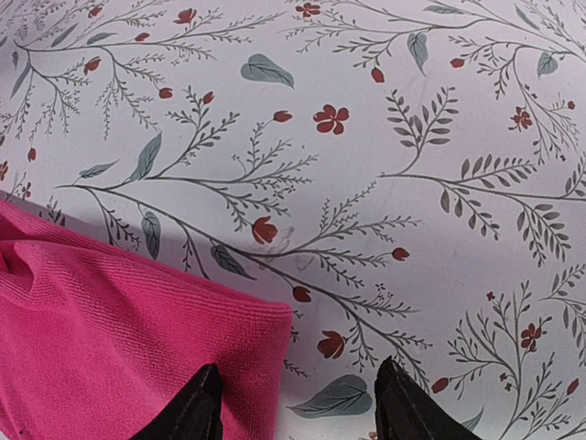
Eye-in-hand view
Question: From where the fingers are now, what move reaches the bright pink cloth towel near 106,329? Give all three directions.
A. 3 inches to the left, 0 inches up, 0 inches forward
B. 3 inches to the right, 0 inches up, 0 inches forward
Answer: A. 3 inches to the left, 0 inches up, 0 inches forward

